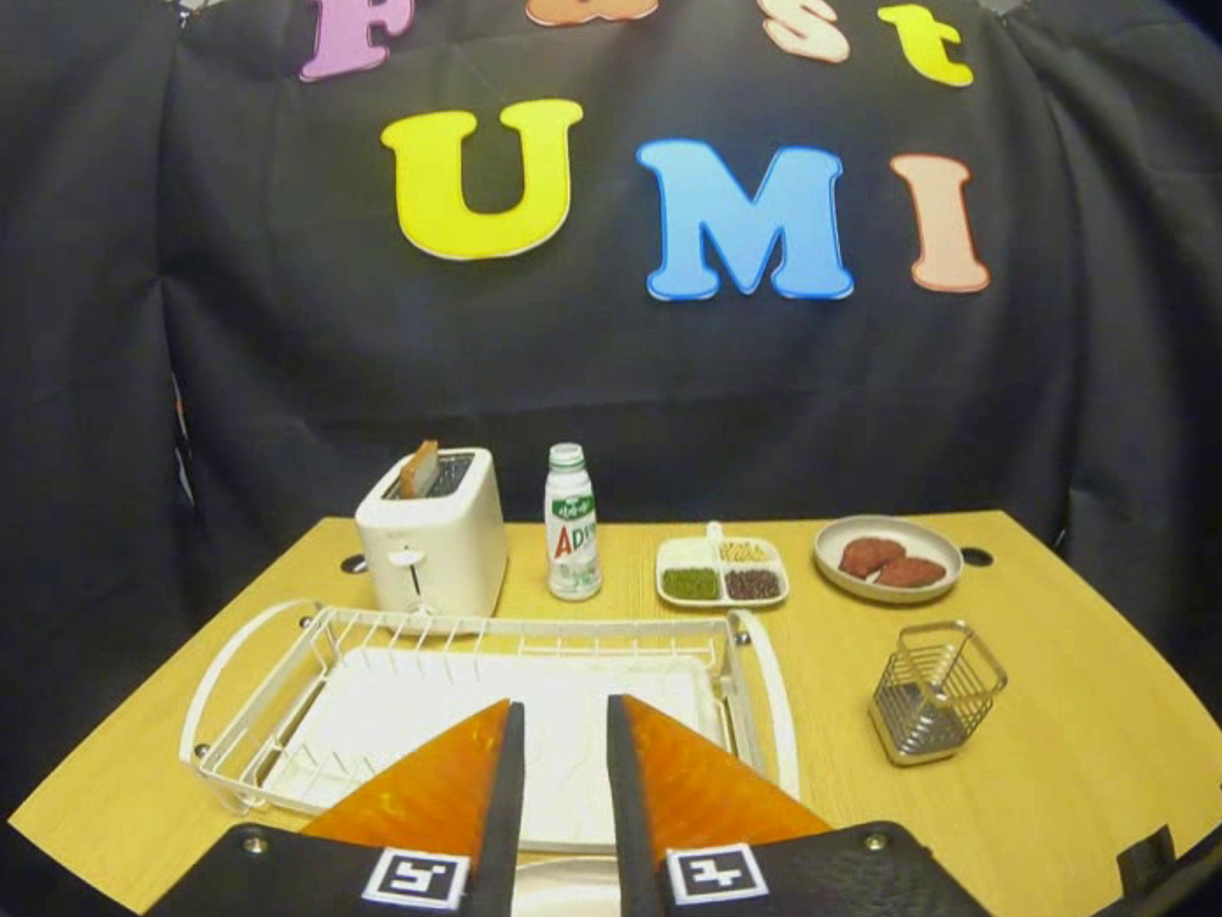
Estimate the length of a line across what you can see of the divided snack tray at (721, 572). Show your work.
True span ≈ 15.7 cm
Opposite edges: (654, 567), (784, 567)
Apparent span = 784 - 654 = 130 px
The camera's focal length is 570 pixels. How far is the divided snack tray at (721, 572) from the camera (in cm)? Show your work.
Depth = focal length · true span / apparent span = 570 · 15.7 / 130 = 68.8 cm
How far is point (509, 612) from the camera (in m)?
0.614
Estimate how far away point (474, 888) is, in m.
0.065
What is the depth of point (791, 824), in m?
0.079
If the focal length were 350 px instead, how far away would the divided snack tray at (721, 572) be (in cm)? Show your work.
Depth = focal length · true span / apparent span = 350 · 15.7 / 130 = 42.3 cm
